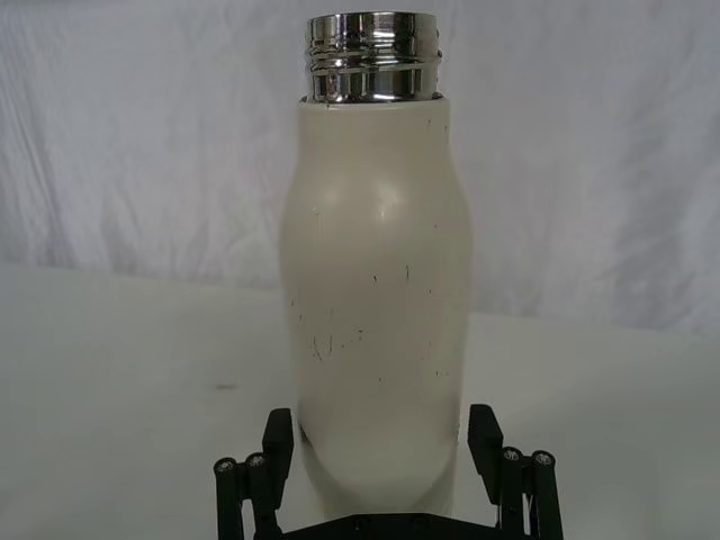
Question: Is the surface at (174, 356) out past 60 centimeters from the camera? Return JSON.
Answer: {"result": false}

